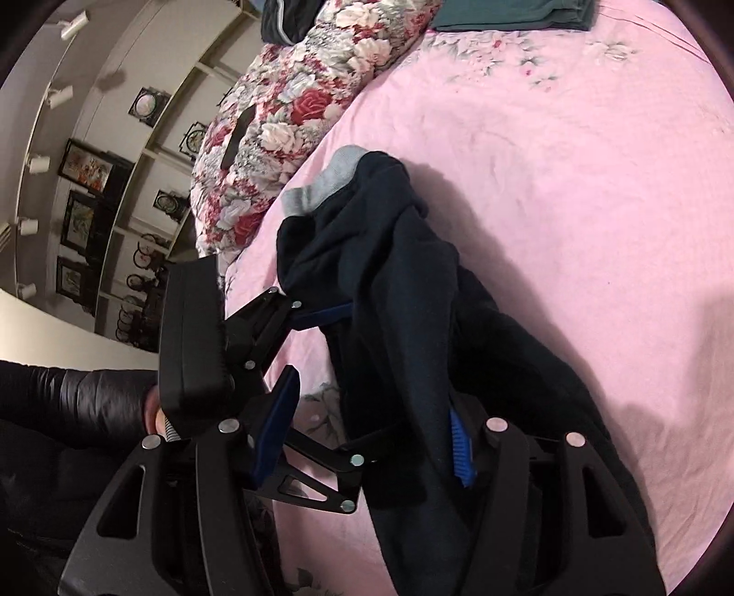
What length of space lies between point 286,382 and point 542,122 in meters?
0.25

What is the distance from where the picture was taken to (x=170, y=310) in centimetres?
9.9

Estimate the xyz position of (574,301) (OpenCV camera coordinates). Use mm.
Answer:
(115, 1, 123)

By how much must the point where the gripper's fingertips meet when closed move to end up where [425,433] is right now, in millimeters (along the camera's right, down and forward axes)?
(24, 17, -28)

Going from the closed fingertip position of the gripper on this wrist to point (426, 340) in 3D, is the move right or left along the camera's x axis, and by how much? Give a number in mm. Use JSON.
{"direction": "right", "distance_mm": 26}

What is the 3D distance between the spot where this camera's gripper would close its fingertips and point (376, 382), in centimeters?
5.8

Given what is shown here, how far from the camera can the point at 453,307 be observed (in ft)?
0.44

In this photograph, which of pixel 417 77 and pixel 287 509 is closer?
pixel 287 509

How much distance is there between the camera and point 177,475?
5.7cm

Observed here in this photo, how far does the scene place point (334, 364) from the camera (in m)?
0.22

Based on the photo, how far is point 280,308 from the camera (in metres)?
0.21

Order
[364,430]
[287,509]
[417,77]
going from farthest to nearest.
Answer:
[417,77] > [287,509] > [364,430]

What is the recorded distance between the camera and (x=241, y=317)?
20.4cm

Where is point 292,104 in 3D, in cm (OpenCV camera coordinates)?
(-11.7, -32.2, 37.6)

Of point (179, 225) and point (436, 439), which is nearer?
point (436, 439)

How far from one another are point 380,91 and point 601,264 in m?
0.39

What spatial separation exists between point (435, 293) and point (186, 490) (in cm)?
13.0

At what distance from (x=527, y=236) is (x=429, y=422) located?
12.8 cm

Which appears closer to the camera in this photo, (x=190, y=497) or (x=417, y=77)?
(x=190, y=497)

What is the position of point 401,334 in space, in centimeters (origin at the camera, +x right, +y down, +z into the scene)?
(1.8, 1.7, 13.2)

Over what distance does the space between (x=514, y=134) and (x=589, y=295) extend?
0.465 ft

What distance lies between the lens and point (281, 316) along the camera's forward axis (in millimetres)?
206

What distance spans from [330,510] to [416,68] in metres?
0.49

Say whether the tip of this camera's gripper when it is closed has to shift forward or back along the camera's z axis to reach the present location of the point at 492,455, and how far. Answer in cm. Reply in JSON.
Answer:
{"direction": "back", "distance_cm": 6.5}

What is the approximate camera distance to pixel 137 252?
2.15 meters

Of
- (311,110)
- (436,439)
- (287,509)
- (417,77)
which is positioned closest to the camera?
(436,439)

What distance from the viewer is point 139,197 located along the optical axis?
185.0 centimetres
